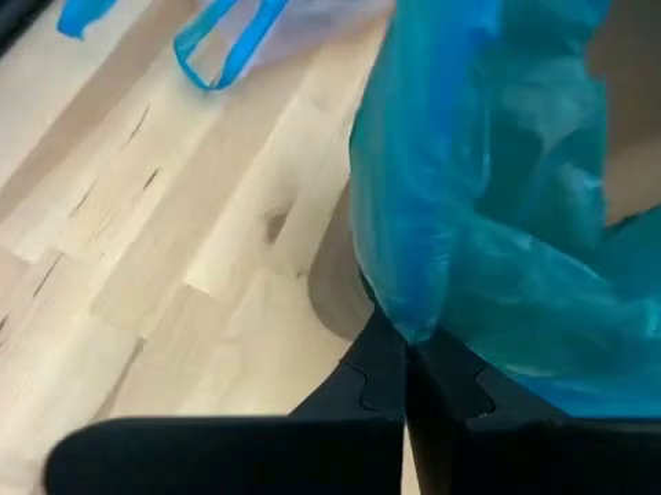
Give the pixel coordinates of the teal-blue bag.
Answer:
(529, 261)

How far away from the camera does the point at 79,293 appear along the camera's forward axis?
0.317m

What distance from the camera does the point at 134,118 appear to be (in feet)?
1.143

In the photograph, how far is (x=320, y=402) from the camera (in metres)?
0.062

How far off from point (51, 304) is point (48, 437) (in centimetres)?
8.5

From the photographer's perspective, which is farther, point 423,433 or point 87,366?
point 87,366

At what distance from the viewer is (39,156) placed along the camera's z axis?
32.8cm

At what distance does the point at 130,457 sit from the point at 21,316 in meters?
0.329

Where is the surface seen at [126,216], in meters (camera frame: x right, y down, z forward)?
(-0.147, -0.022, 0.334)

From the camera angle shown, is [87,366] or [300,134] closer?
[87,366]

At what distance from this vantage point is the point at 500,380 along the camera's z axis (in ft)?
0.218

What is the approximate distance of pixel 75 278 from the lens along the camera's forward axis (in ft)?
1.043

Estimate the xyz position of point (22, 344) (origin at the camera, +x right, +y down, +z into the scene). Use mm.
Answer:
(-199, 63, 303)

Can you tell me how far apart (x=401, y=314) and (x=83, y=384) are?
0.287m

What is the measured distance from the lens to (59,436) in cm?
29.8

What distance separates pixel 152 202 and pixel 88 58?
12.0 cm

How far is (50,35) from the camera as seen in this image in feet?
1.132
